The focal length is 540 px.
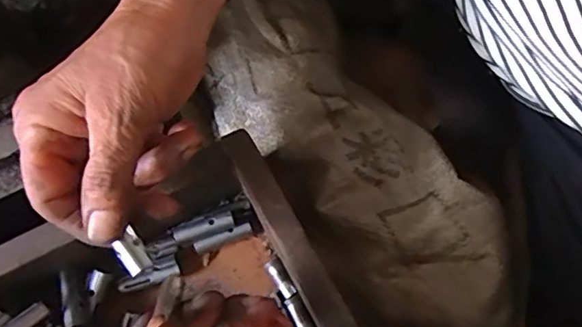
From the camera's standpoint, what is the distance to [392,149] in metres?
0.374

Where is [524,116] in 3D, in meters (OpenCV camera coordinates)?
(0.185, -0.037, 0.415)

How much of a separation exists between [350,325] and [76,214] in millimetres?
148

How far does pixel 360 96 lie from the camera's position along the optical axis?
38.3cm

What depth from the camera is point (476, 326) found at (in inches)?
13.07

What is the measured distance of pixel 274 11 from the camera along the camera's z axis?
1.332 ft

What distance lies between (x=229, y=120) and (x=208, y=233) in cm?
8.2

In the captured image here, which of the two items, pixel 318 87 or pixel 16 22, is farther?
pixel 318 87

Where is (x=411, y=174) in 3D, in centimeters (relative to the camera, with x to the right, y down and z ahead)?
(8.4, 0.7, 37.1)

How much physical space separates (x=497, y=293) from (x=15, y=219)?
305 mm

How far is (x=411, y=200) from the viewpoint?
14.25 inches

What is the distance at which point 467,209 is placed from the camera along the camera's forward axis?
0.354m

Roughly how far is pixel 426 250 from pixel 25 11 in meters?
0.300

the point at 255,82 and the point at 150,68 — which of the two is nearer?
the point at 150,68

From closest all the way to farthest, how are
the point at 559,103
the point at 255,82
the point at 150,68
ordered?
the point at 150,68 < the point at 559,103 < the point at 255,82

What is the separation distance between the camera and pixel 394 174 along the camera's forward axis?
0.370 metres

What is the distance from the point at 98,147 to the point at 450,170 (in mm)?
232

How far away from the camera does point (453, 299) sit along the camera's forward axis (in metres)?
0.337

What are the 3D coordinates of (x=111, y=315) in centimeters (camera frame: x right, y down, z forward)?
(-10.6, 8.9, 33.3)

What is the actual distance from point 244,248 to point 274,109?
0.094 metres

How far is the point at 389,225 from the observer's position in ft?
1.147

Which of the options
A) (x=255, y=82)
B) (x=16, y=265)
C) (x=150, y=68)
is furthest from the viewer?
(x=255, y=82)

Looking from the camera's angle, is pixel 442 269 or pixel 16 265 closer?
pixel 16 265
